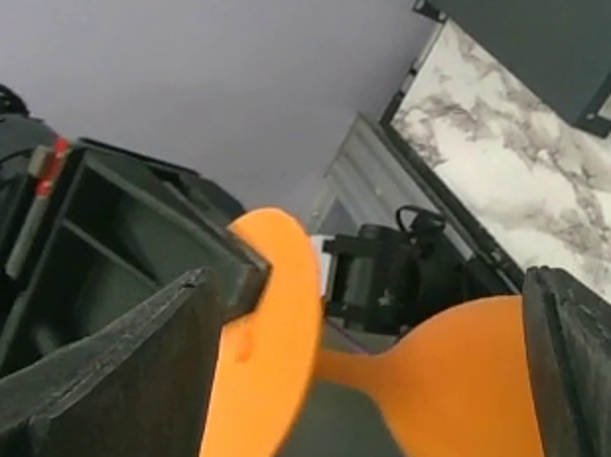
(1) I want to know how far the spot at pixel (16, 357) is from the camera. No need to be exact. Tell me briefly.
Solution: Somewhere near 11 inches.
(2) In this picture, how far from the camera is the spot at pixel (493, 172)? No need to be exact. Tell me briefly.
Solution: Roughly 28 inches.
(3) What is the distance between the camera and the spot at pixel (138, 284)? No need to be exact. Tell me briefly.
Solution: Its depth is about 10 inches.
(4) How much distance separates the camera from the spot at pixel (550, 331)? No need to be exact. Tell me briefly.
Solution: Somewhere near 5 inches.
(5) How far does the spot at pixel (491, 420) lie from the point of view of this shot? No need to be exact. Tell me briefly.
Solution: 9 inches from the camera.
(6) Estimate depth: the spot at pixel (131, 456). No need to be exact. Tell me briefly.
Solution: I'd say 4 inches.
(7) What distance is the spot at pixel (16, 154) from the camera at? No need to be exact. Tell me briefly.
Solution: It's roughly 13 inches from the lens.
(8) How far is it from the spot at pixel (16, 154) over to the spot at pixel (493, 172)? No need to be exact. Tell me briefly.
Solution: ~19 inches
